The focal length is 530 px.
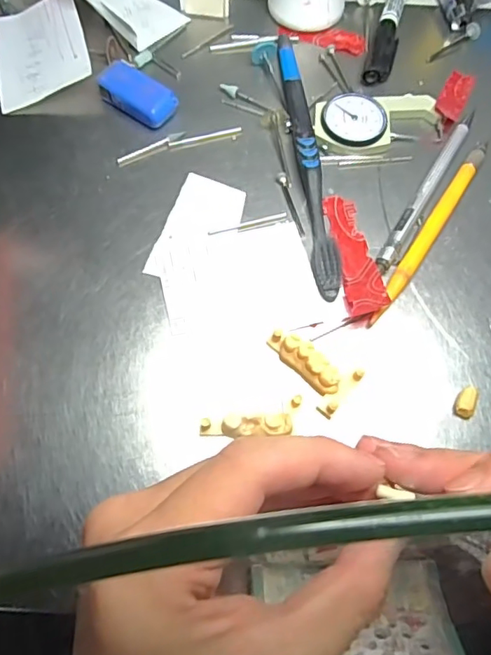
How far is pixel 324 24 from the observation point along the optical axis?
1.078 feet

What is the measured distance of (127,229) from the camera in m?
0.279

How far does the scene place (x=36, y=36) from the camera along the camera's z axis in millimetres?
319

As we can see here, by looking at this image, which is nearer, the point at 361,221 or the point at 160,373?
the point at 160,373

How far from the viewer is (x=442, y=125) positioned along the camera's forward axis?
0.304 meters

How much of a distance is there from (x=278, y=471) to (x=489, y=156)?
24.4 cm

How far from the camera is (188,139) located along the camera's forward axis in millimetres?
303

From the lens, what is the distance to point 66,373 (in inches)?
9.88

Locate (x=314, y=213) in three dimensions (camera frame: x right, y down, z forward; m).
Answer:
(0.037, -0.061, 0.280)

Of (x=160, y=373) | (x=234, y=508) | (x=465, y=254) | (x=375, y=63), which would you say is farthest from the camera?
(x=375, y=63)

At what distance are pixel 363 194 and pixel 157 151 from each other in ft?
0.391

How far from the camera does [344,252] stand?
0.888 ft

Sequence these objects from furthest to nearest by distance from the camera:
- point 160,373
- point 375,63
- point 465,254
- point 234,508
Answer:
point 375,63, point 465,254, point 160,373, point 234,508

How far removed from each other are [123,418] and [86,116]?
0.181 meters

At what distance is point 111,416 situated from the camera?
0.245 meters

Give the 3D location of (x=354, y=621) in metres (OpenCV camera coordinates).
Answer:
(0.031, 0.084, 0.156)

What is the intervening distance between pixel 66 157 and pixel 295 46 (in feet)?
0.522

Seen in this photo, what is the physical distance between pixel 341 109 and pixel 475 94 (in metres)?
0.091

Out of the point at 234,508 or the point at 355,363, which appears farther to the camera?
the point at 355,363

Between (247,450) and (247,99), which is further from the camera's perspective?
(247,99)

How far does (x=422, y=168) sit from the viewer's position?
11.54 inches

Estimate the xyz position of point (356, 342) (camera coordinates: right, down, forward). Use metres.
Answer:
(0.055, 0.007, 0.260)

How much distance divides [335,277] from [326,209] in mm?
43
